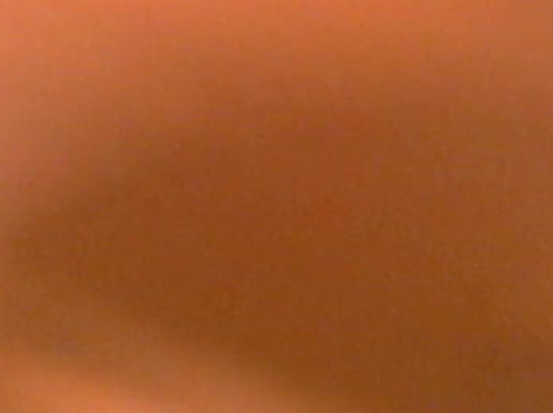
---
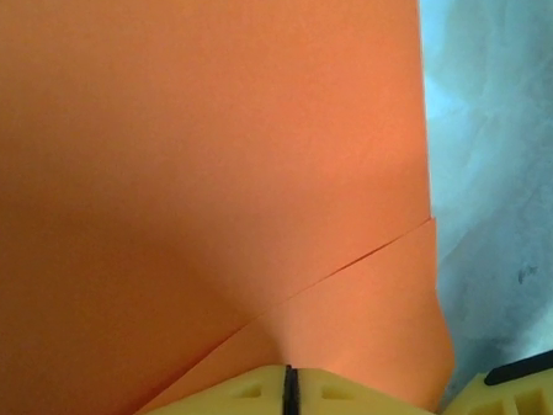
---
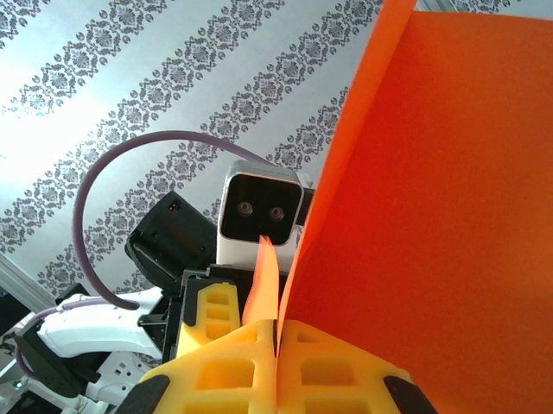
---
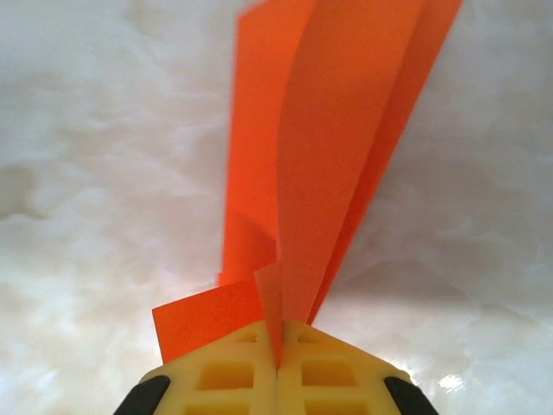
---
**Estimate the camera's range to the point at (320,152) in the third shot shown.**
~73.4cm

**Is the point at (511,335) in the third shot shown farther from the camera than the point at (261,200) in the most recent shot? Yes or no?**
yes

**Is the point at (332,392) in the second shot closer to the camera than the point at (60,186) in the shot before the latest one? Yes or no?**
yes

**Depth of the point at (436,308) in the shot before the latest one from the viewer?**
~15.6cm

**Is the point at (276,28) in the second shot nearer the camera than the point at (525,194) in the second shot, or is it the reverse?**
the point at (276,28) in the second shot

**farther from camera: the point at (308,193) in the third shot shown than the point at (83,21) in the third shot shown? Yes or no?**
no

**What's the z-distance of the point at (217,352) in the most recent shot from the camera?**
~7.3cm

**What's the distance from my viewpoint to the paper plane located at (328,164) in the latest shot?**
~12.7cm

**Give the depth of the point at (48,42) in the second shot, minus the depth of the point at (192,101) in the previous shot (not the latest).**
-62.9cm

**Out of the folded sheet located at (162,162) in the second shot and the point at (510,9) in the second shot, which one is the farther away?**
the point at (510,9) in the second shot

